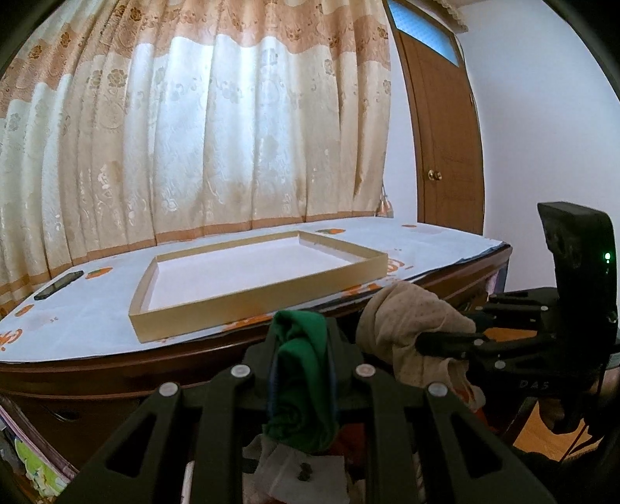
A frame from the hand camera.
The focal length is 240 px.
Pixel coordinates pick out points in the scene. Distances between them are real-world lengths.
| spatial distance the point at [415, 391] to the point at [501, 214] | 203 cm. |
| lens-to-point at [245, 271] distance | 35 cm. |
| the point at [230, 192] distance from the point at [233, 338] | 59 cm. |
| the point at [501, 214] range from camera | 142 cm. |
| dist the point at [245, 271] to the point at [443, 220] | 127 cm. |
